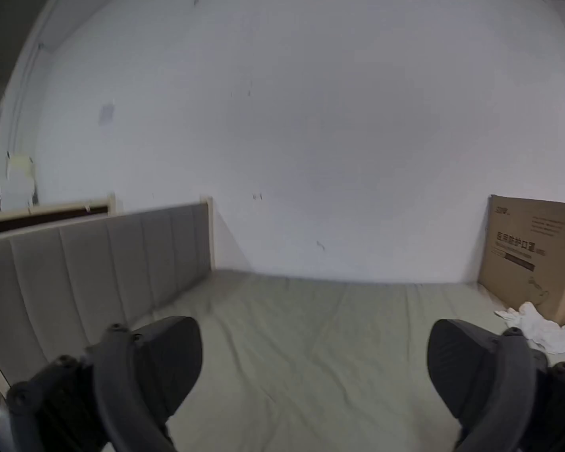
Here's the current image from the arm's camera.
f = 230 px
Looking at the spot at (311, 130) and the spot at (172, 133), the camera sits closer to the spot at (311, 130).
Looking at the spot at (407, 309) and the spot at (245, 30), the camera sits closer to the spot at (407, 309).
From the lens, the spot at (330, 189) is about one hundred six centimetres away.
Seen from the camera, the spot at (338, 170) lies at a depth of one hundred three centimetres.
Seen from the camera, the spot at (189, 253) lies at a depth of ninety-nine centimetres.
